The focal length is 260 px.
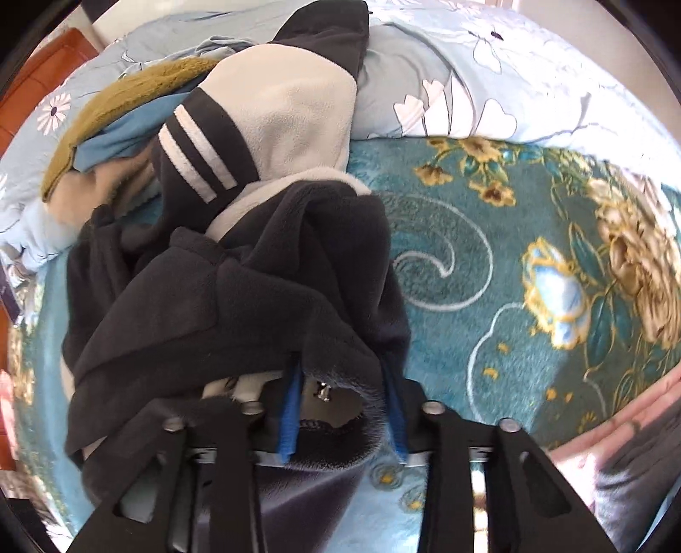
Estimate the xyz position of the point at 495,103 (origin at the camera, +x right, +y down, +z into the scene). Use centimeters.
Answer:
(14.4, -17.3, 16.5)

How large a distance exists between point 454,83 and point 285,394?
0.890 feet

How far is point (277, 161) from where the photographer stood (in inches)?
6.95

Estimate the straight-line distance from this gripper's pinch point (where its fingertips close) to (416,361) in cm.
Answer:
5.0

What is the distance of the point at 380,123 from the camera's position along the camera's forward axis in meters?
0.192

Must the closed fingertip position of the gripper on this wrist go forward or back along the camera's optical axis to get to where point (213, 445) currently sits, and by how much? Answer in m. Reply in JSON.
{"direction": "back", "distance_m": 0.069}

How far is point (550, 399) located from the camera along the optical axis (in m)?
0.125

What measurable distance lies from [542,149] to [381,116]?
0.177 m

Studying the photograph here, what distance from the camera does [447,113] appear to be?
17.9 cm

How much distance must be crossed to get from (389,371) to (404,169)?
0.162 m

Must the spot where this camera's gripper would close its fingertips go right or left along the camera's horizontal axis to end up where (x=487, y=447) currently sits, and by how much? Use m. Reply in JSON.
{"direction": "right", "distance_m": 0.044}

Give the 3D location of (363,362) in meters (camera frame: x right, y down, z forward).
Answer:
(0.010, 0.030, 0.108)

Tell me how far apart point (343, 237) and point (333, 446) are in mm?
102

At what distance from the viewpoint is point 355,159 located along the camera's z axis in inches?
7.95

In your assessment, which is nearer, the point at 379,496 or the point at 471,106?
the point at 379,496

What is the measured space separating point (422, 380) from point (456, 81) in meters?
0.256

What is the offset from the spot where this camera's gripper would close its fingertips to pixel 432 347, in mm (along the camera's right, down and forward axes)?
(55, -2, 22)

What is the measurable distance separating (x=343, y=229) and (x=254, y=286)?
5.2cm

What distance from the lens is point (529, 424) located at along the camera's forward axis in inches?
4.85

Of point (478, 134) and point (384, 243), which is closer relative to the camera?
point (384, 243)

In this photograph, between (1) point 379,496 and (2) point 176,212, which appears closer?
(1) point 379,496

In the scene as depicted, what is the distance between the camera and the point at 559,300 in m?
0.144

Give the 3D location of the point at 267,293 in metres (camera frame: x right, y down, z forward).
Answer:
(-0.034, 0.001, 0.120)

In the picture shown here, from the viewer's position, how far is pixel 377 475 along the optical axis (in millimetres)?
130

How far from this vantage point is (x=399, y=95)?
18.2 centimetres
